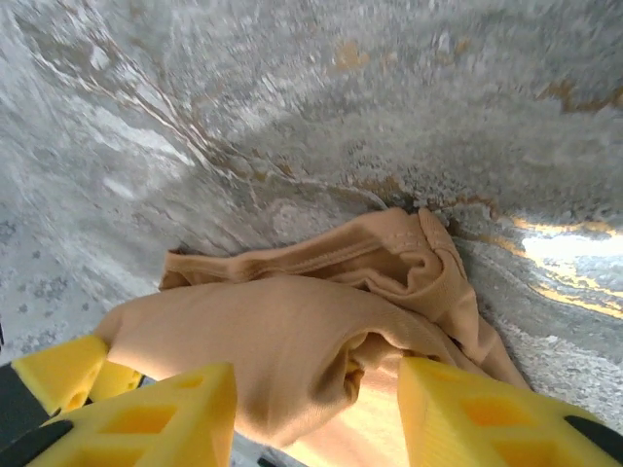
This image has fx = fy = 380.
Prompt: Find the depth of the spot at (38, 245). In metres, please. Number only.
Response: 0.61

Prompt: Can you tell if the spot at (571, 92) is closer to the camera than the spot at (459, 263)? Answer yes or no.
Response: Yes.

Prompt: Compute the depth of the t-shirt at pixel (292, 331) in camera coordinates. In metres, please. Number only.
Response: 0.12

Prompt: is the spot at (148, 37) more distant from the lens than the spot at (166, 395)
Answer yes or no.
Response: Yes.

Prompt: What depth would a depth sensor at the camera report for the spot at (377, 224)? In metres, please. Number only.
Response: 0.11

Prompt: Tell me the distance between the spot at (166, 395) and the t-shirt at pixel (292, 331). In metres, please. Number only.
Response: 0.05

